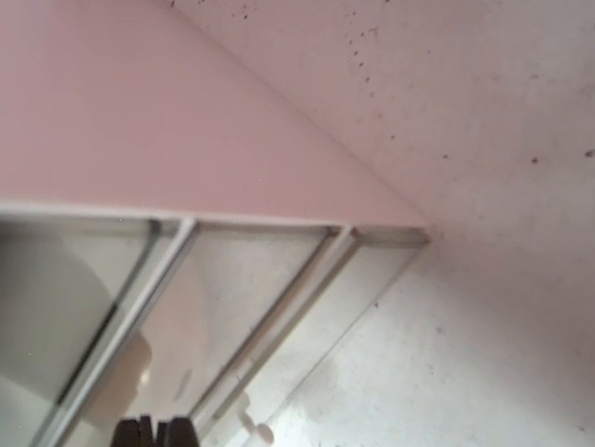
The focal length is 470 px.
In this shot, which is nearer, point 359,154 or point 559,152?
point 559,152

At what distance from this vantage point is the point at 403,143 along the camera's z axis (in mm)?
151

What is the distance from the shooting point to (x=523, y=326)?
5.44 inches

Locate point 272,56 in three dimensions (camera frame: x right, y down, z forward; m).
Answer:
(-0.010, -0.058, 0.174)

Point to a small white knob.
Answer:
(255, 438)

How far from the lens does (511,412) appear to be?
14.0cm

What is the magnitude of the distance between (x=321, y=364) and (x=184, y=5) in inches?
5.69

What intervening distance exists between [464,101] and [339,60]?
39mm

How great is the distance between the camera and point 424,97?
14.9 centimetres

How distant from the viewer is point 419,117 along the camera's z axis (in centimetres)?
14.9

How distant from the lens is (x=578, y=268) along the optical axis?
0.133 metres

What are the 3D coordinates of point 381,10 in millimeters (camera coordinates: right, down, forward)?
(24, -62, 154)

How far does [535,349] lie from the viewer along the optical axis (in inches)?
5.40

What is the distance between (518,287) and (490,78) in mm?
50

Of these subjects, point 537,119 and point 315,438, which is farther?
point 315,438

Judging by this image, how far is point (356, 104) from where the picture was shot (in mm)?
158
